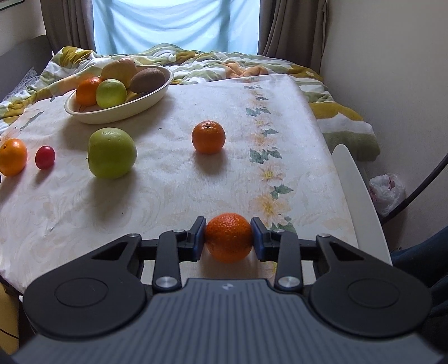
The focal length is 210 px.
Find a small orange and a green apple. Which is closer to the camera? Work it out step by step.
Small orange: pixel (229, 237), depth ≈ 11.4 cm
Green apple: pixel (111, 152), depth ≈ 17.3 cm
Comparison: 11.4 < 17.3
Answer: small orange
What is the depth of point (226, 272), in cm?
14.0
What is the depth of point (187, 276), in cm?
13.7
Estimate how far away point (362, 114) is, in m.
0.773
